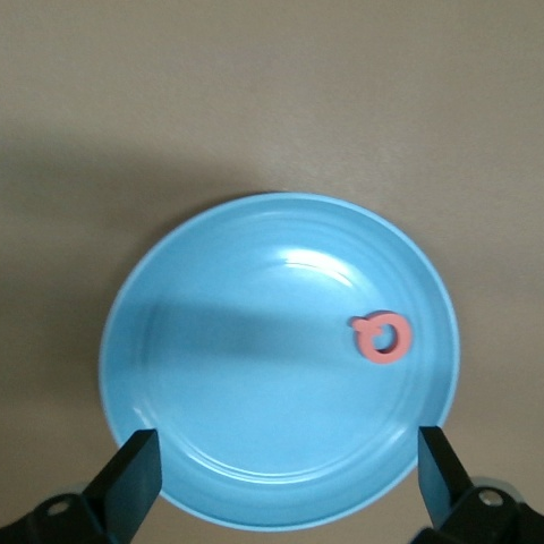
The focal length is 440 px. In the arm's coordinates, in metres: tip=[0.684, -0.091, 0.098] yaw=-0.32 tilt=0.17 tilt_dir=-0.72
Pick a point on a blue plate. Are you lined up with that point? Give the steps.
Blue plate: at (234, 351)
Where the gripper would land: (272, 348)
Gap right in the picture ≈ -0.022 m
Gap up in the picture ≈ 0.000 m
Picture right, in the arm's axes = (cos(yaw), sin(yaw)) = (cos(-0.32), sin(-0.32)) = (0.949, -0.315)
Picture up, in the arm's axes = (-sin(yaw), cos(yaw)) = (0.315, 0.949)
Move = gap right × picture right + gap up × picture up = -0.022 × (0.949, -0.315) + 0.000 × (0.315, 0.949) = (-0.021, 0.007) m
Target = tip + move = (0.684, -0.091) + (-0.021, 0.007) = (0.663, -0.084) m
Distance to move = √((-0.021)² + 0.007²) = 0.022 m
Lined up (within 0.02 m)? 0.022 ≥ 0.02, so no
